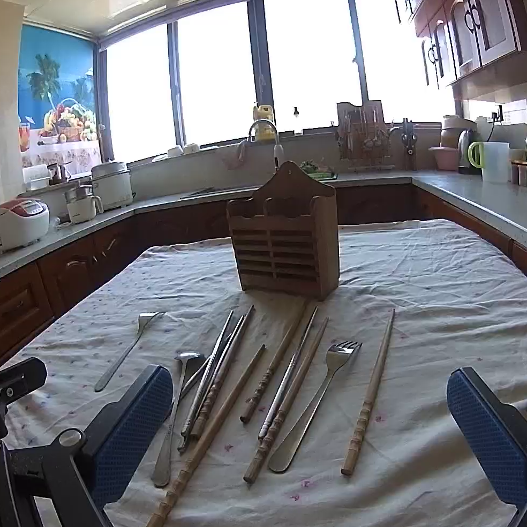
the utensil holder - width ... 157 mm.
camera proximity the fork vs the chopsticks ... The chopsticks.
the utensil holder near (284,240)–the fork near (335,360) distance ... 189 mm.
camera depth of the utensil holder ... 437 mm.
